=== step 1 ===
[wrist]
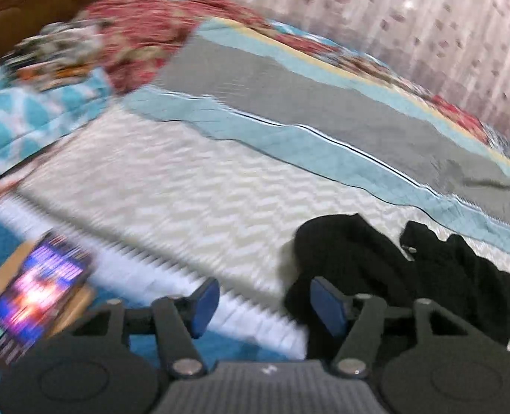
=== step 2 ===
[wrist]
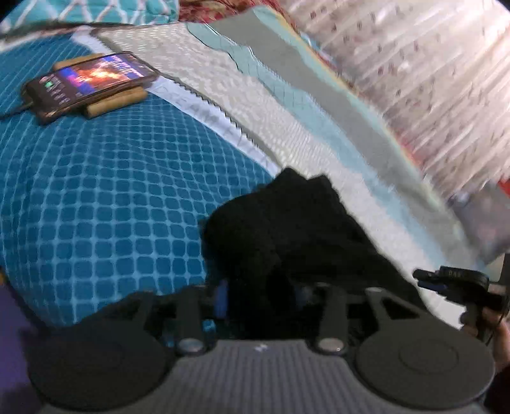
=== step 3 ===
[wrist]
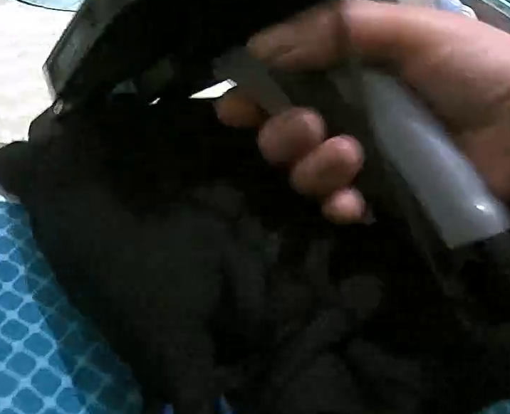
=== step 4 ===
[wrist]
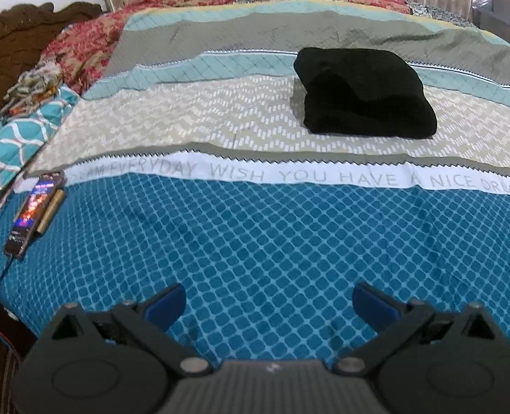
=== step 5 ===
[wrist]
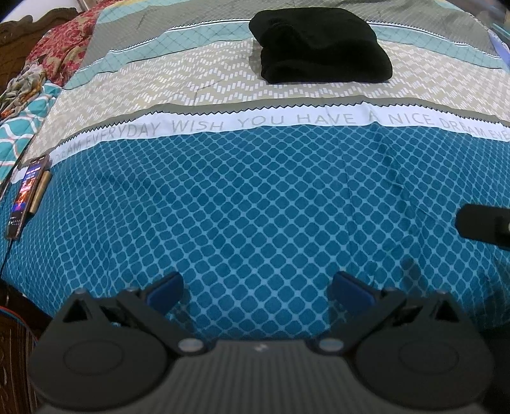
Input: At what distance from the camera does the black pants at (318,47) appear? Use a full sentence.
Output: The z-distance from the camera to the black pants at (318,47) is 8.4 inches.
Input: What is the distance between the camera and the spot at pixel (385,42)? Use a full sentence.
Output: Relative to the camera, the spot at pixel (385,42) sits at a depth of 12.1 inches.
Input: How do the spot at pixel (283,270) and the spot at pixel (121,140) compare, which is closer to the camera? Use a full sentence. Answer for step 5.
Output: Of the spot at pixel (283,270) and the spot at pixel (121,140), nearest the camera position is the spot at pixel (283,270).
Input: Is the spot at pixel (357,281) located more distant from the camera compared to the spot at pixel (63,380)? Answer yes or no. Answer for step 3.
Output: Yes
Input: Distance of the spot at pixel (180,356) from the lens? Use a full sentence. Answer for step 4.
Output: Looking through the camera, the spot at pixel (180,356) is about 2.5 inches away.
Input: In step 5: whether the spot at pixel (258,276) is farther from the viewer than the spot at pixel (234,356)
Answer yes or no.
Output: Yes
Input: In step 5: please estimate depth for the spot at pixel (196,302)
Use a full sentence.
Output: The spot at pixel (196,302) appears at a camera distance of 5.5 inches.
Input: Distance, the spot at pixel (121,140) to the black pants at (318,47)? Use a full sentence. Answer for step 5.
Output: The 3D distance between the spot at pixel (121,140) and the black pants at (318,47) comes to 9.8 inches.
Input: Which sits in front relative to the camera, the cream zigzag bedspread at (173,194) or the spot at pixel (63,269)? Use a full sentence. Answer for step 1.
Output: Of the cream zigzag bedspread at (173,194) and the spot at pixel (63,269), the one in front from the camera's view is the spot at pixel (63,269).
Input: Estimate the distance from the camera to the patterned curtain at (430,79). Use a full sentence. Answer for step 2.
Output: Seen from the camera, the patterned curtain at (430,79) lies at a depth of 32.7 inches.
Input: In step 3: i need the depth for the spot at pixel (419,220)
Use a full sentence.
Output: The estimated depth of the spot at pixel (419,220) from the camera is 7.1 inches.
